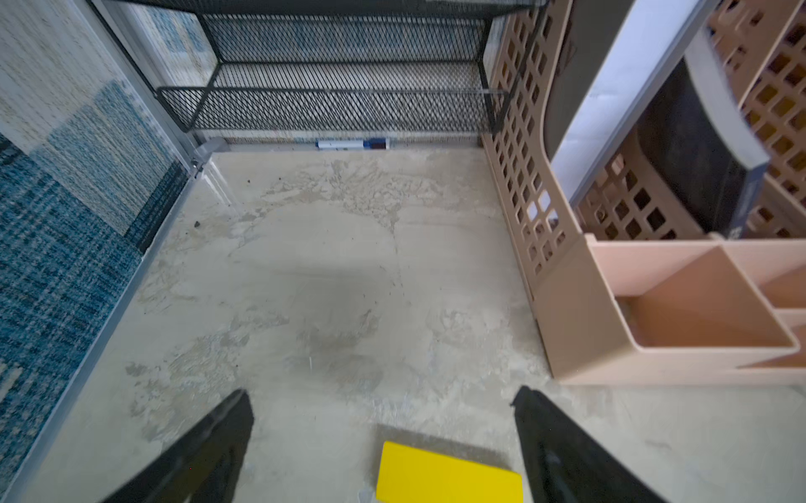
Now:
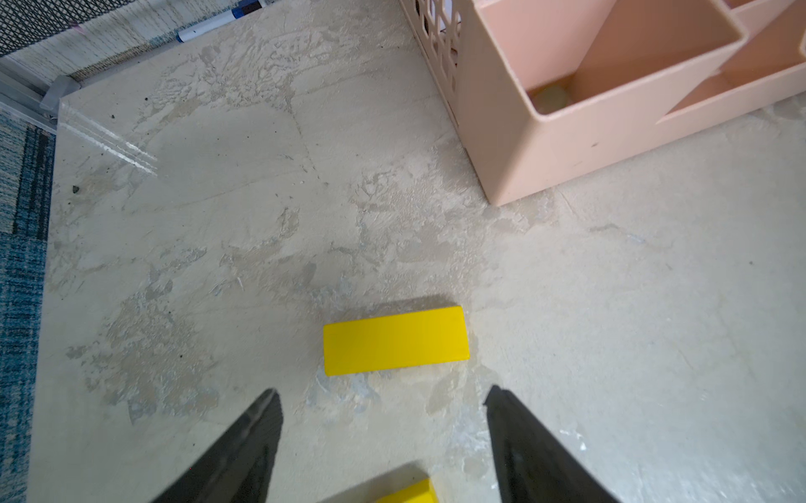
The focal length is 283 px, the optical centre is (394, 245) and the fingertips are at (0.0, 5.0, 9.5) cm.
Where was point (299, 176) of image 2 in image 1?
[387, 287]
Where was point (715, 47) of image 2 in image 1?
[773, 345]
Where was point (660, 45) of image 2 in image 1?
[721, 316]
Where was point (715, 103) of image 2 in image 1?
[765, 374]
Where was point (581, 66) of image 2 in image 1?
[646, 294]
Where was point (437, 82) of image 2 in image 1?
[519, 256]
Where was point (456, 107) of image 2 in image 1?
[536, 286]
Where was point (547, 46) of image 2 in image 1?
[624, 276]
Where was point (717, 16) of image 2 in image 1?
[771, 321]
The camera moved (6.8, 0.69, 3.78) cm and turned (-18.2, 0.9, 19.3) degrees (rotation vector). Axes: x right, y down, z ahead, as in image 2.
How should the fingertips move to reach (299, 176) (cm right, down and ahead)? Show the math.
Same point in image 1: (387, 287)
Lens distortion: small
Without the rotation = (387, 287) rotated by (18.2, -0.9, -19.3) degrees = (382, 199)
Disparity in x = 382 − 299 = 83 px
Pixels from centre = 382 − 394 = -12 px
Depth = (focal length × move right − pixels from centre × move ahead) / disparity = (283 × 6.8 − (-12) × 3.78) / 83 = (1924.4 − (-45.36)) / 83 = 1969.76 / 83 = 23.7 cm
Right of the camera ≈ -7.9 cm
Down from the camera ≈ -5.4 cm
Offset = (right, down, depth) − fingertips = (-7.9, -5.4, 23.7) − (0.0, 5.0, 9.5) = (-7.9, -10.4, 14.2) cm
If I closed now, would that point be between the fingertips? no
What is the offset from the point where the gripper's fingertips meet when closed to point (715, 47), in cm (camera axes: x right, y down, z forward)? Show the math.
Same point in image 1: (773, 345)
Lens distortion: small, but non-square pixels can throw off triangulation
Estimated depth ≈ 11.5 cm
Right of the camera ≈ 13.2 cm
Down from the camera ≈ -7.6 cm
Offset = (right, down, depth) − fingertips = (13.2, -7.6, 11.5) − (0.0, 5.0, 9.5) = (13.2, -12.6, 2.0) cm
If I closed now, would that point be between the fingertips? no
